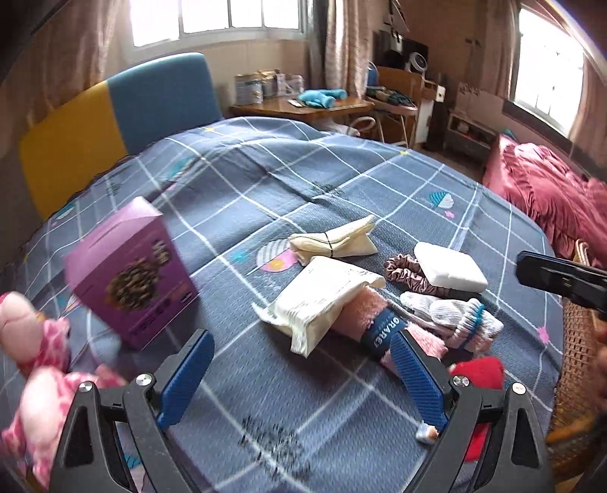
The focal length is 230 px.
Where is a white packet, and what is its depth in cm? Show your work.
Pixel: (310, 303)
Opposite edges: (280, 330), (351, 265)
Apparent span = √((351 - 280)² + (330 - 265)²) = 96 px
True span ≈ 8.6 cm
Distance from the camera = focal length · true span / apparent span = 230 · 8.6 / 96 = 20.6 cm
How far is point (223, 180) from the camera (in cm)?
38.8
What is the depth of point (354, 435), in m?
0.15
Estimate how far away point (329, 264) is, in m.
0.22
